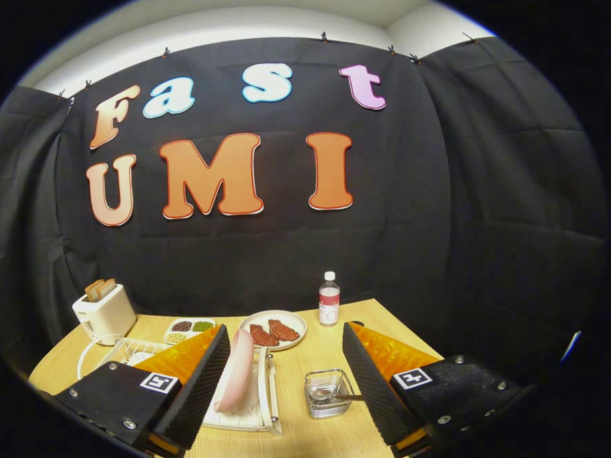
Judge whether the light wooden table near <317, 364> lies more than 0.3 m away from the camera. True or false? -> True
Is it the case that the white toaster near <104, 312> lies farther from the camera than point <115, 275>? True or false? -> False
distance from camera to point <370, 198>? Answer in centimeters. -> 72.7 cm
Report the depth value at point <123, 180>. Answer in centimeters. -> 57.2 cm
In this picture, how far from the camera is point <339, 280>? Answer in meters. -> 0.756 m
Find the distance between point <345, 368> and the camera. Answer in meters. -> 0.399 m
